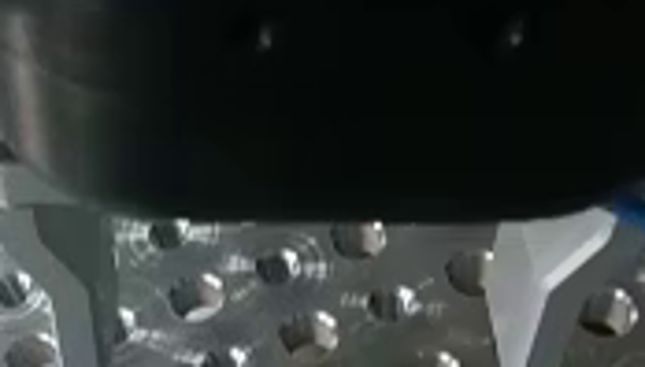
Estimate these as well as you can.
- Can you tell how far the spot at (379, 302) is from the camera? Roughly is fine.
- 18 cm
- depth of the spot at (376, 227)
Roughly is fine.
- 19 cm
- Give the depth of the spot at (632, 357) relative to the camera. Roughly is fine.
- 17 cm
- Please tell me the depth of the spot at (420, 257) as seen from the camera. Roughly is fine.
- 18 cm
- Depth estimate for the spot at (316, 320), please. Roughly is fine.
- 18 cm
